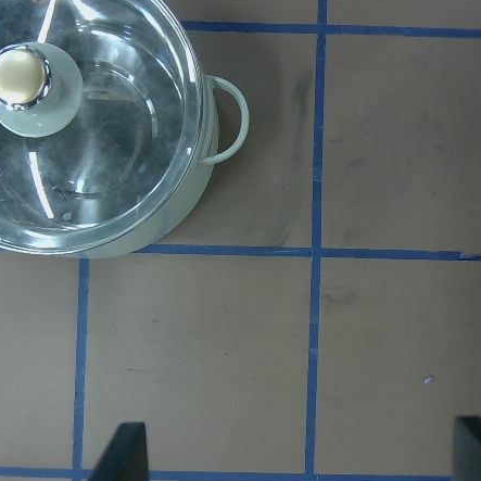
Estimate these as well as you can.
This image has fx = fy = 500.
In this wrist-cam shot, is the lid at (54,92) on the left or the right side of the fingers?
Left
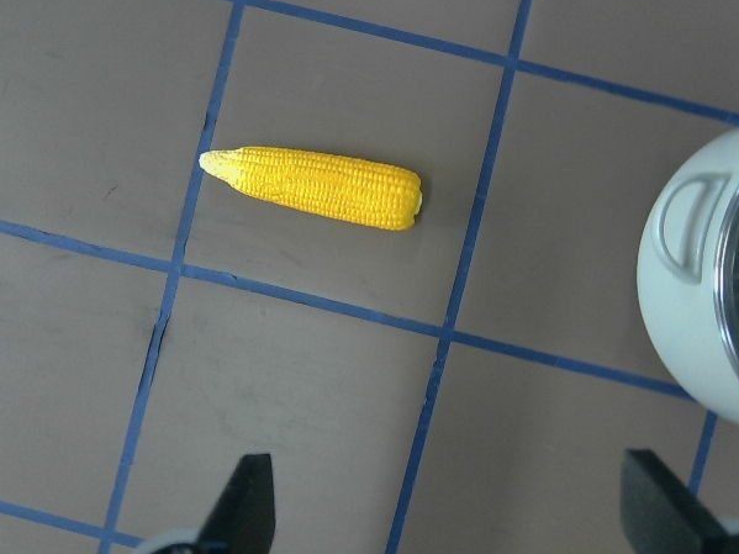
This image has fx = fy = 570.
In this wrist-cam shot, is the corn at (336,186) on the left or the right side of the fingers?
Left
